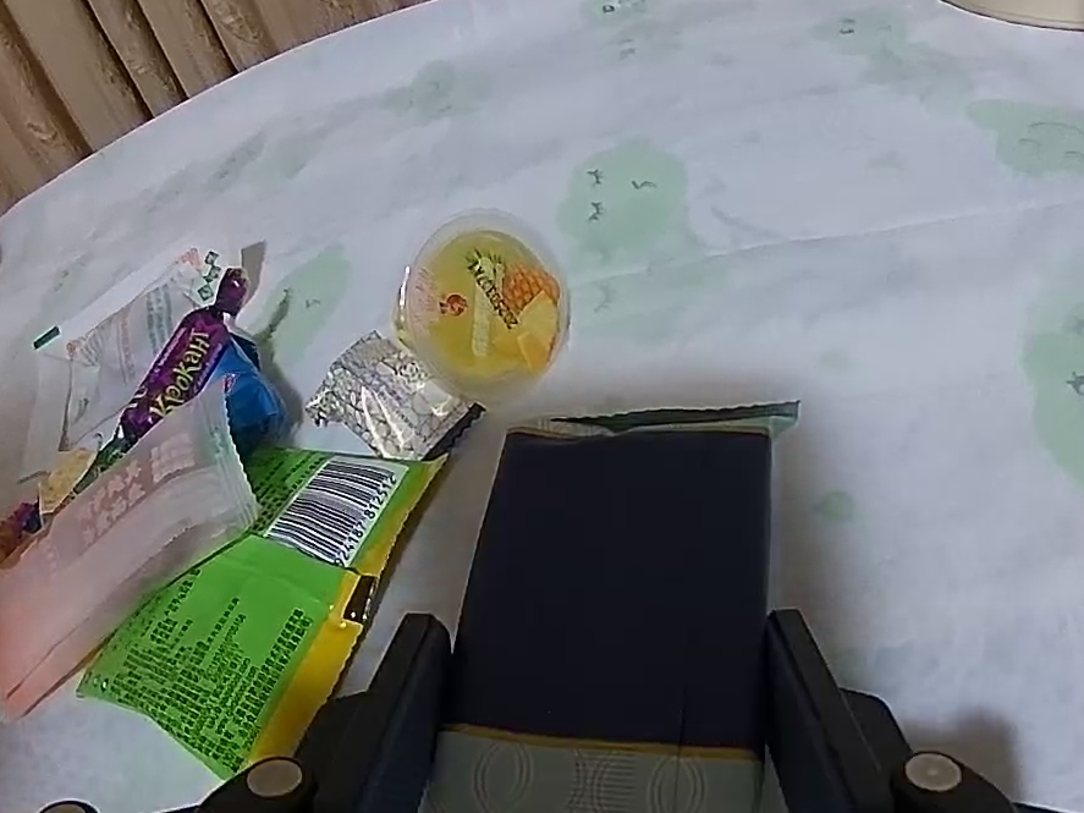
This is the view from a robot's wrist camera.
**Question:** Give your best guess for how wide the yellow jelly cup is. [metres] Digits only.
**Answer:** 0.044

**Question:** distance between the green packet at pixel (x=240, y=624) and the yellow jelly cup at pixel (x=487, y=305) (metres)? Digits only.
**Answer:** 0.095

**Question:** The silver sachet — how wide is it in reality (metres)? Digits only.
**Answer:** 0.024

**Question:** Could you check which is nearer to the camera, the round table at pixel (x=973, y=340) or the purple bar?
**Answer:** round table

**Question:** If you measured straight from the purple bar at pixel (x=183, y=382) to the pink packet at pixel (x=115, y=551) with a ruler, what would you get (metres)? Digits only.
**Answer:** 0.057

